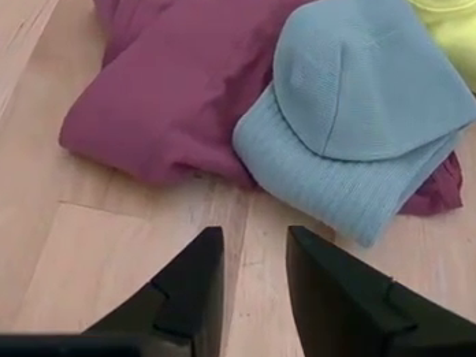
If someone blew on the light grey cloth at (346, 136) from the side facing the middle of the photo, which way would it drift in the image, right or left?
right
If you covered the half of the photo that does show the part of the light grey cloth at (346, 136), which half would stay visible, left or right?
left
